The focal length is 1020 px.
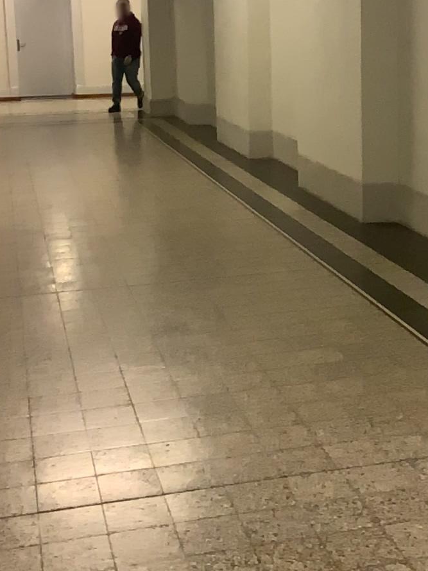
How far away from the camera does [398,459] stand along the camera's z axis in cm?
363

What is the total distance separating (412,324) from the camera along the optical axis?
500cm

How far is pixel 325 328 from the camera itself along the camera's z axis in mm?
5047

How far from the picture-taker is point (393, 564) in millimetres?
2977

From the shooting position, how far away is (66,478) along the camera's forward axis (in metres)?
3.58

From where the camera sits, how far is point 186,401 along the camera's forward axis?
422cm

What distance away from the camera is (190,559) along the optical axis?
10.0 feet
